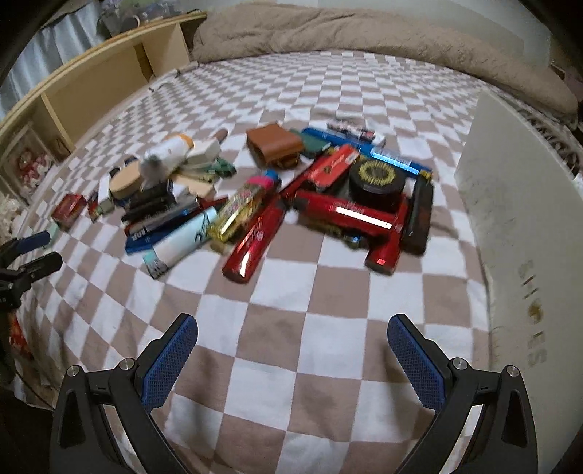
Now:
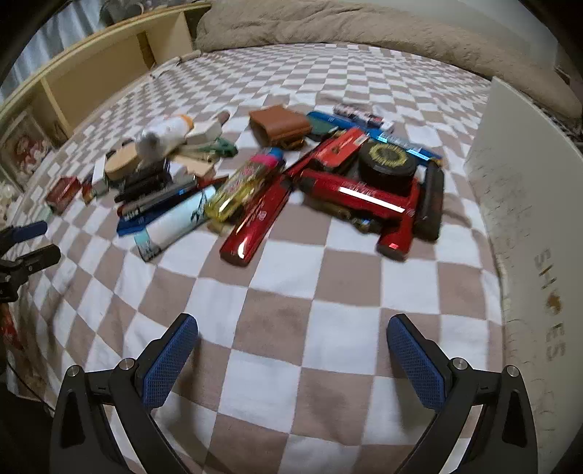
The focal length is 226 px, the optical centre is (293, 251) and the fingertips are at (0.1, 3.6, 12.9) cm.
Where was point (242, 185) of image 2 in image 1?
[241, 207]
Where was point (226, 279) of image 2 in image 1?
[229, 295]
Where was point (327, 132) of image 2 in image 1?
[321, 150]
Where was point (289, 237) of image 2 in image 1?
[284, 255]
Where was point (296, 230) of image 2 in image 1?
[292, 248]
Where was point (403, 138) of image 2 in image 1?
[394, 151]
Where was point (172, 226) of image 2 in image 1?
[178, 246]
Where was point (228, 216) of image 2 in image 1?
[229, 236]
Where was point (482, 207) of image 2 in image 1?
[471, 217]
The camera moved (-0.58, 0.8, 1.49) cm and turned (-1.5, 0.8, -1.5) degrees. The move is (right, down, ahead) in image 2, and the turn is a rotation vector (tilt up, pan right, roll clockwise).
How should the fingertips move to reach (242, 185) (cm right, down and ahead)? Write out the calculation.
Match in image 1: (241, 207)
Lens distortion: too large to triangulate
Estimated depth: about 16.0 cm
Right of the camera: about -3.8 cm
Down from the camera: about -4.9 cm
From the fingertips = (right, down, depth) - fingertips = (-3.8, -4.9, 16.0) - (0.1, 3.6, 12.9) = (-3.9, -8.5, 3.1) cm
If I closed now, would that point be between the fingertips? no
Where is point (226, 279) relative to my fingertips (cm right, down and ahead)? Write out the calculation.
Match in image 1: (229, 295)
Lens distortion: small
With the camera's turn undone = (229, 295) rotated by (1.5, -0.8, 1.5) degrees = (225, 287)
Disparity in y = 287 - 279 = 8 px, too small to triangulate
Estimated depth: about 13.9 cm
Right of the camera: about -4.3 cm
Down from the camera: about 1.8 cm
From the fingertips = (right, down, depth) - fingertips = (-4.3, 1.8, 13.9) - (0.1, 3.6, 12.9) = (-4.4, -1.8, 1.0) cm
If I closed now, would that point be between the fingertips? maybe
